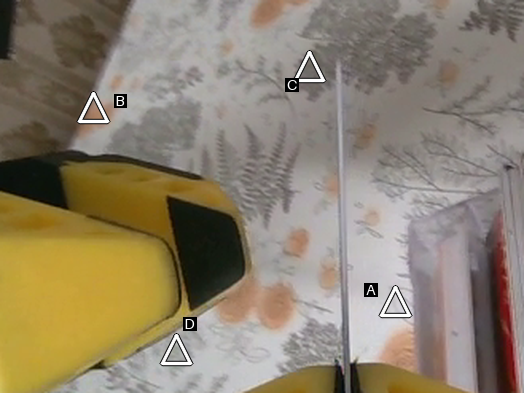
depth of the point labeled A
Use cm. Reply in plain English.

Seen from the camera, the point labeled A lies at a depth of 31.8 cm.

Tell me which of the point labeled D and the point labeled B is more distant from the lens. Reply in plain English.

Between the point labeled D and the point labeled B, the more distant from the lens is the point labeled B.

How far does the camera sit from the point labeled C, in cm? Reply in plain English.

The point labeled C lies at roughly 44.1 cm from the camera.

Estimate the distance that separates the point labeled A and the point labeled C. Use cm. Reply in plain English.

The 3D distance between the point labeled A and the point labeled C comes to 19.5 cm.

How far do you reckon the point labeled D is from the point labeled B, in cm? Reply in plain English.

Straight-line distance, the point labeled D to the point labeled B: 35.2 cm.

